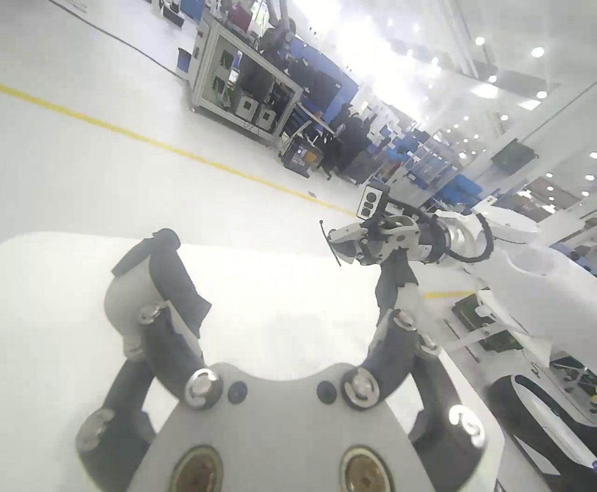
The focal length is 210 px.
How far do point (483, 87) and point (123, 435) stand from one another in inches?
297.20

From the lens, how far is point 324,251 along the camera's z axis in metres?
2.167

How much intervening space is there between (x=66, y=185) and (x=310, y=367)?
154.5 centimetres

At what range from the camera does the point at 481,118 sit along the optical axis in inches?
194.33

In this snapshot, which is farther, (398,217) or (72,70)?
(72,70)

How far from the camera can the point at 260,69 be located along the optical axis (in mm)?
2765

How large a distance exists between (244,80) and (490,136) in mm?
5739

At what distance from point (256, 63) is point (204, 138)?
1325mm

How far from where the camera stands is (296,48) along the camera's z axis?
9.743ft

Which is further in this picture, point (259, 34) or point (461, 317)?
point (259, 34)

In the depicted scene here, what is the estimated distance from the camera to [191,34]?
4.625 meters

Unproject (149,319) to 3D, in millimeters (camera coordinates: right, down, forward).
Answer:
(-50, 27, 76)

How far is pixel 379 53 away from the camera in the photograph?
5.026 m

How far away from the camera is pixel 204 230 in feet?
4.811

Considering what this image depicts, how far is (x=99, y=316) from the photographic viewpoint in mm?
275

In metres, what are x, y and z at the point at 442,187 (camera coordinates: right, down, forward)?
(4.006, -1.466, 5.357)

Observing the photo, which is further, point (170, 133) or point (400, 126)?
point (400, 126)
